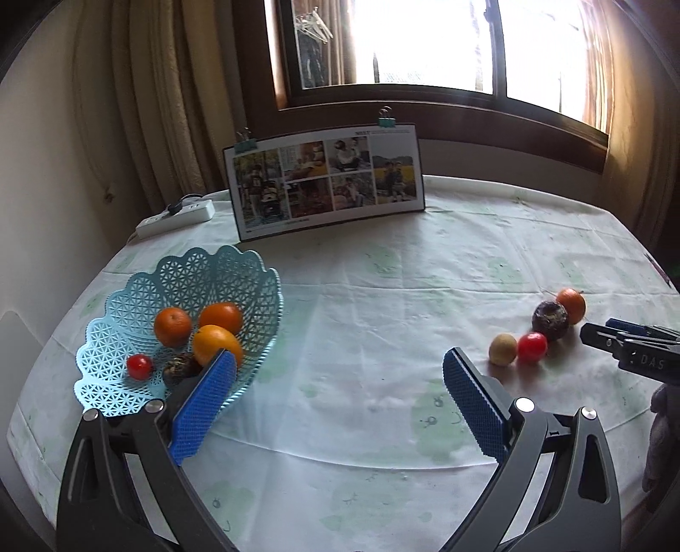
Q: How far from the camera would you say pixel (239, 79) is? Reply in plain English.
A: From the lens, pixel (239, 79) is about 23.7in away.
Q: What is the depth value of pixel (326, 383)? Reply in plain English.
A: The depth of pixel (326, 383) is 7.4in.
Q: Give the depth of pixel (268, 371) relative to the camera. Reply in plain English.
A: The picture puts pixel (268, 371) at a depth of 7.9in.
